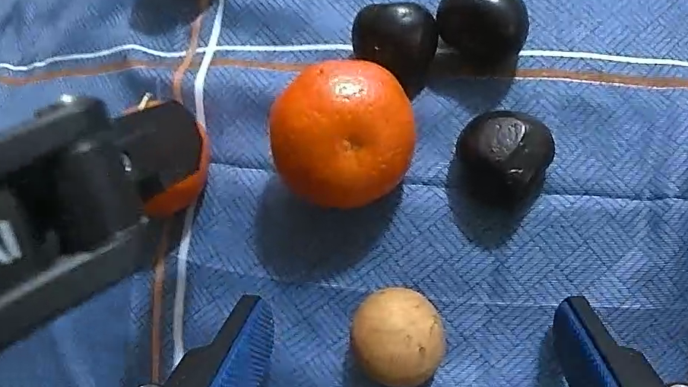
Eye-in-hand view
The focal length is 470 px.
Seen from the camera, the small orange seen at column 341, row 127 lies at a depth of 11 centimetres.
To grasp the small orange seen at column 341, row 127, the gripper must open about 4 centimetres.
